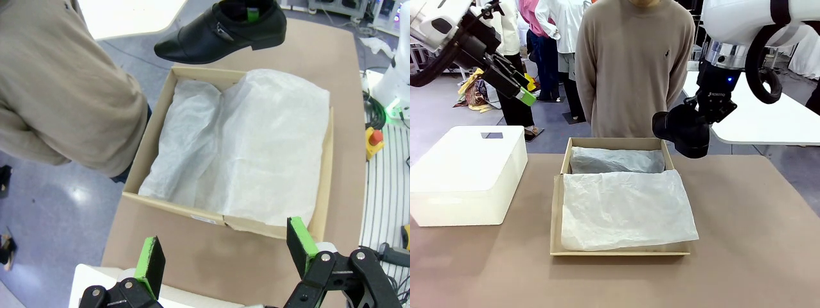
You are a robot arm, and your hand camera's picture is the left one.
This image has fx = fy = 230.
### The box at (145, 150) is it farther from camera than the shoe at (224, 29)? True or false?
True

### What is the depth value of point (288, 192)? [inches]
15.5

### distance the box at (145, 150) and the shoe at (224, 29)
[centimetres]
30.4

